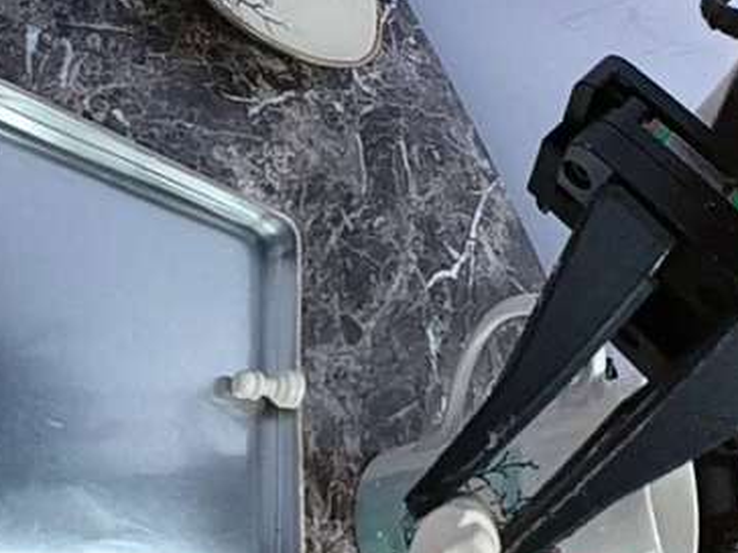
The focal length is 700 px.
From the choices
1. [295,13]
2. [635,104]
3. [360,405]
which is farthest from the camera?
[295,13]

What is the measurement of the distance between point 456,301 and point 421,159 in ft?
0.33

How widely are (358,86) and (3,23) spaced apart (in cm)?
24.8

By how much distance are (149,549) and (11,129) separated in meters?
0.15

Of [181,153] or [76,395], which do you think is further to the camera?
[181,153]

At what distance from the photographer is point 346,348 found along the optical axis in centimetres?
34.5

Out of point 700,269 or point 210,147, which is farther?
point 210,147

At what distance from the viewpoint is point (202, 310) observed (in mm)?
274

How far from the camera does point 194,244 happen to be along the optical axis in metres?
0.28

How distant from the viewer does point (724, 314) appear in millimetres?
137

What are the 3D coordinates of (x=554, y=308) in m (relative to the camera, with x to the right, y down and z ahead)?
(0.037, 0.006, 0.138)

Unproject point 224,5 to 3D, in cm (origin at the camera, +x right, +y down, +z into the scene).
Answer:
(-6.8, -13.0, 31.3)

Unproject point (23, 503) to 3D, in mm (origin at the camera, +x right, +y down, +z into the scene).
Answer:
(-104, 70, 187)

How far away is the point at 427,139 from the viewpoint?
1.628ft

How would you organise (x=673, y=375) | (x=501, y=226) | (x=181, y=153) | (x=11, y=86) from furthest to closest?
(x=501, y=226), (x=181, y=153), (x=11, y=86), (x=673, y=375)

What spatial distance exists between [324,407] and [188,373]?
7.9cm

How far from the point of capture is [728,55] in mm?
533

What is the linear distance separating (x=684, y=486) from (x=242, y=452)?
0.638 feet

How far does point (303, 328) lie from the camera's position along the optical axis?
12.70 inches

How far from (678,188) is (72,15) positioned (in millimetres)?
242

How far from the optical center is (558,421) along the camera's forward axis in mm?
263

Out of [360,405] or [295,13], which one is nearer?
[360,405]

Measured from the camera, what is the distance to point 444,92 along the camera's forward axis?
0.55 meters
